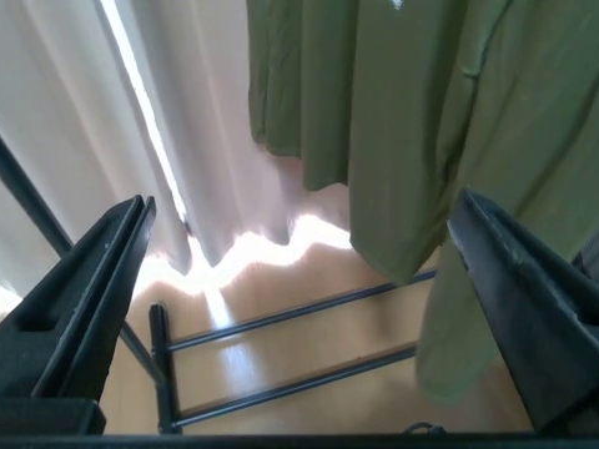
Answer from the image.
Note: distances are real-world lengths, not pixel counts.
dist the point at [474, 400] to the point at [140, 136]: 784 mm
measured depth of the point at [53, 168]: 695 mm
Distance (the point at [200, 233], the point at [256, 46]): 468 mm
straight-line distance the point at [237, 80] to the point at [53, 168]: 363 mm
